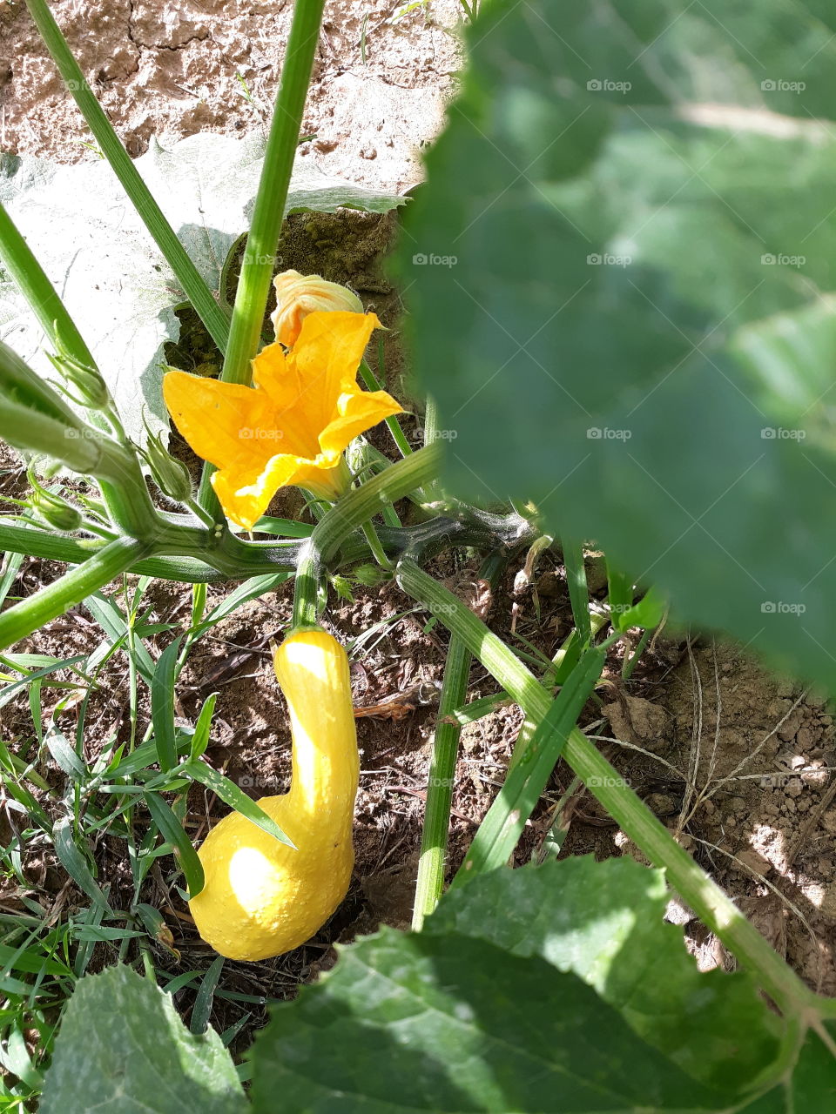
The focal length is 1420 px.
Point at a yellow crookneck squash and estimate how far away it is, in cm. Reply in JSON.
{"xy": [310, 815], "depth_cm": 66.1}
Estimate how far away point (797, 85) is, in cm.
43.0
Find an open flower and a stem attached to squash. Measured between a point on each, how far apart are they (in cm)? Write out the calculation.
Open flower: at (283, 416), depth ≈ 63.3 cm
Stem attached to squash: at (614, 795), depth ≈ 61.0 cm
Difference across the image ≈ 22.0 cm
Depth difference = 63.3 − 61.0 = 2.3 cm
Straight-line distance = √(difference across the image² + depth difference²) = √(22.0² + 2.3²) = 22.1 cm
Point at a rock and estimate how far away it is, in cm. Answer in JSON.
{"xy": [639, 722], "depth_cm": 77.1}
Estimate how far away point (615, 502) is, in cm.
40.3
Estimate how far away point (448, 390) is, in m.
0.401
